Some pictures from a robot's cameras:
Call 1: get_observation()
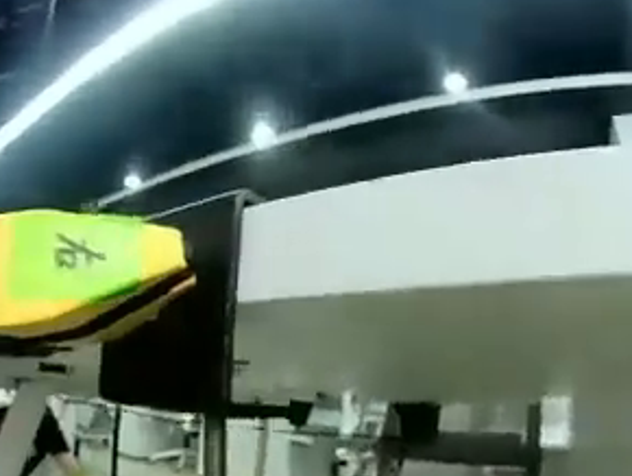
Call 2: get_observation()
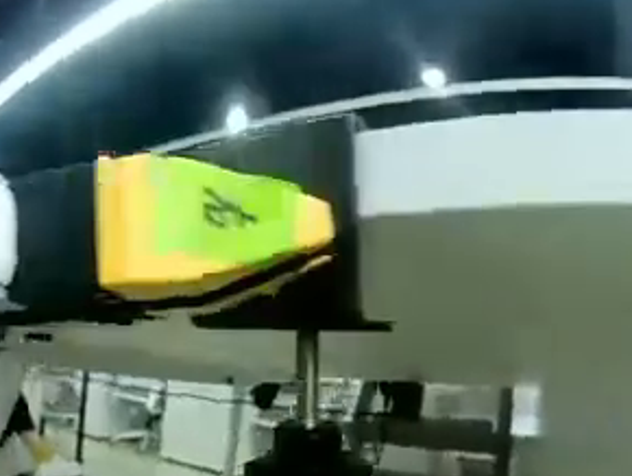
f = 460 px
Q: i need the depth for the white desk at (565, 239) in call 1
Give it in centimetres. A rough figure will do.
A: Around 7 centimetres
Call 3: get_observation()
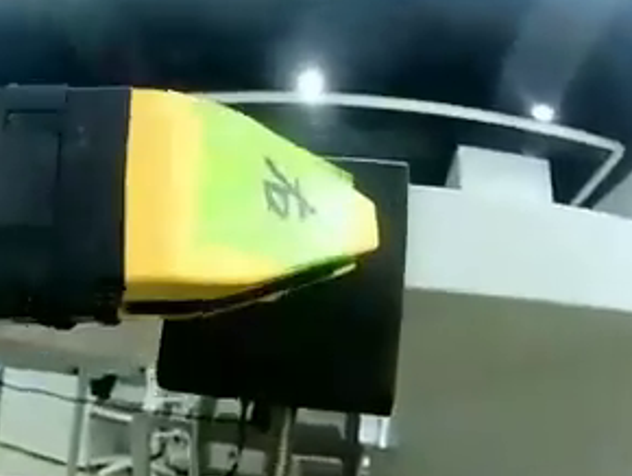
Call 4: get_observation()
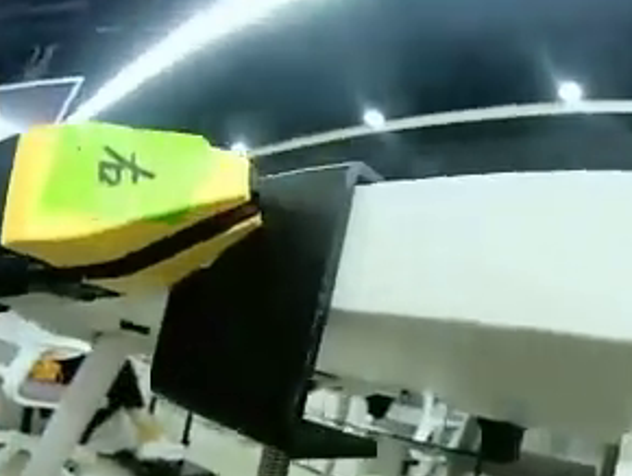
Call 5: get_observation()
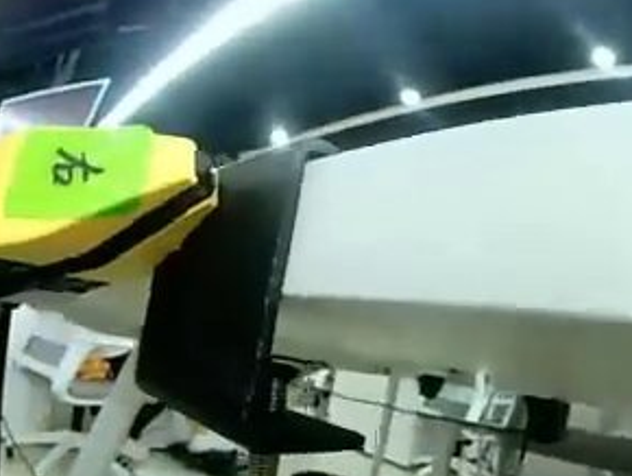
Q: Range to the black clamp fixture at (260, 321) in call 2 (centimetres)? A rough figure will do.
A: Around 12 centimetres
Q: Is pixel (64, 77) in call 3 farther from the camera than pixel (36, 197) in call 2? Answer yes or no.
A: Yes
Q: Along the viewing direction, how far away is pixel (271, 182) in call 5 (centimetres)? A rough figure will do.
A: Around 8 centimetres
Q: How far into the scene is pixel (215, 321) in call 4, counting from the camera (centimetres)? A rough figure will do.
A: Around 9 centimetres
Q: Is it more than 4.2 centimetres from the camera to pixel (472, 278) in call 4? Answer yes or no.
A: Yes
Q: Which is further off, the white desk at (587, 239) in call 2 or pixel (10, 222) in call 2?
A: The white desk at (587, 239) in call 2
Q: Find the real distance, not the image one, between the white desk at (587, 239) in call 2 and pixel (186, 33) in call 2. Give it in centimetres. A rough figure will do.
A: Around 336 centimetres
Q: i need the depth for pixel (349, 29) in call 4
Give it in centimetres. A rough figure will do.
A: Around 299 centimetres
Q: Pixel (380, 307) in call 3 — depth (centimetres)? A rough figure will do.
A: Around 9 centimetres
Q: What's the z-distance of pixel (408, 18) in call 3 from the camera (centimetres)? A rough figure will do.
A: Around 267 centimetres
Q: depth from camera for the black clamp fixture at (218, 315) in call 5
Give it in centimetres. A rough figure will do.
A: Around 8 centimetres
